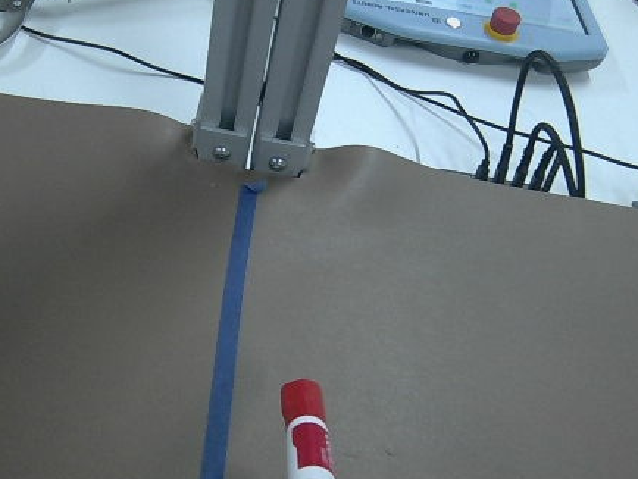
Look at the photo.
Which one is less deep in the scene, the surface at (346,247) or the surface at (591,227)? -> surface at (346,247)
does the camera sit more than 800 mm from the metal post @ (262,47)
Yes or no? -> No.
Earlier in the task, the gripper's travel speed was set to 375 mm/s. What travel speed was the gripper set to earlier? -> The gripper's travel speed was set to 375 mm/s.
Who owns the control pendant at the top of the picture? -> Can't tell from the photo
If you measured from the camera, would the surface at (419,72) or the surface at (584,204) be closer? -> surface at (584,204)
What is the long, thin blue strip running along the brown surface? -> A strip of blue tape
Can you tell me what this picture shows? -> A brown-covered work surface with a strip of blue tape and a red-and-white marker-like object, with grey metal posts, black cables and a robot control pendant at the back.
